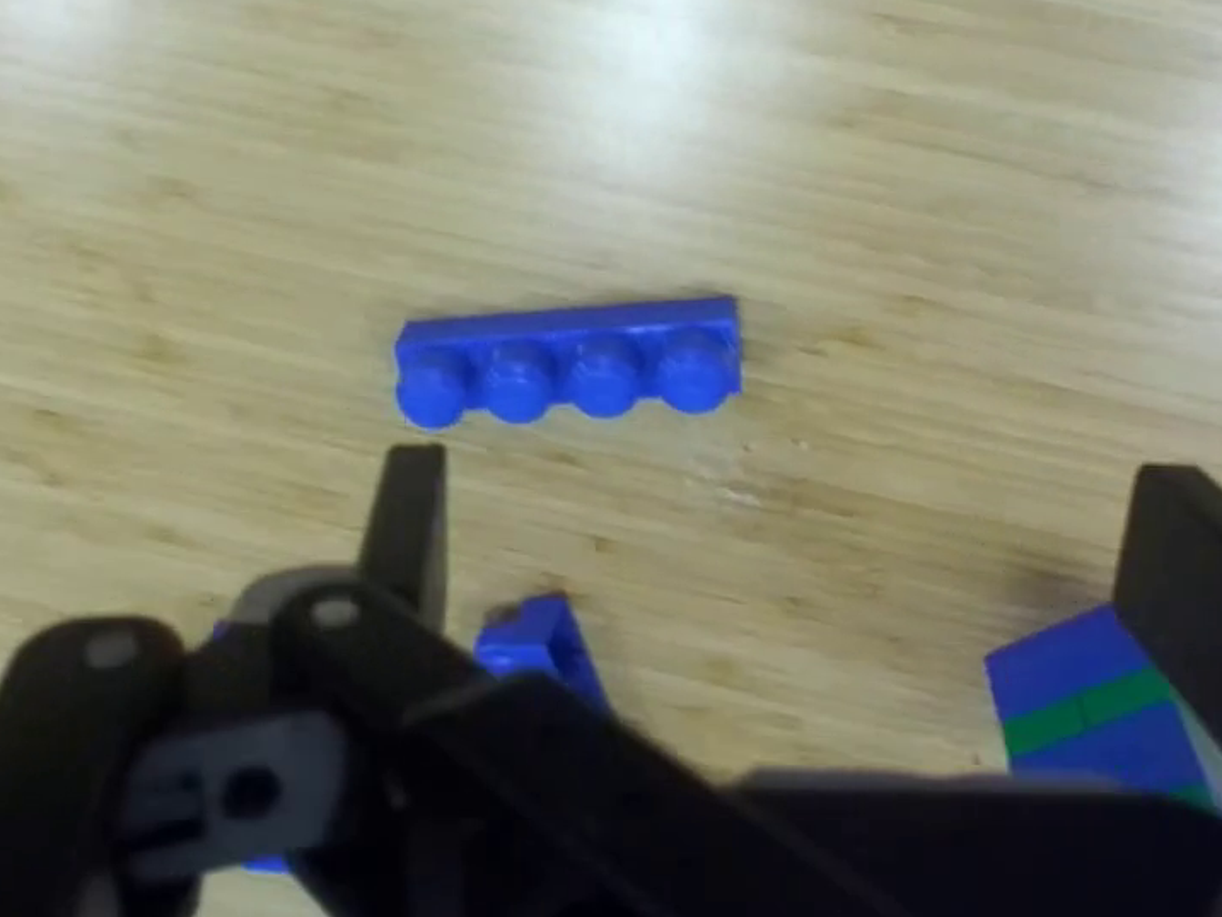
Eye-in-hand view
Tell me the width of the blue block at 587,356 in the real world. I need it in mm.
Approximately 35 millimeters
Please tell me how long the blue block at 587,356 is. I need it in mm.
Approximately 122 millimeters
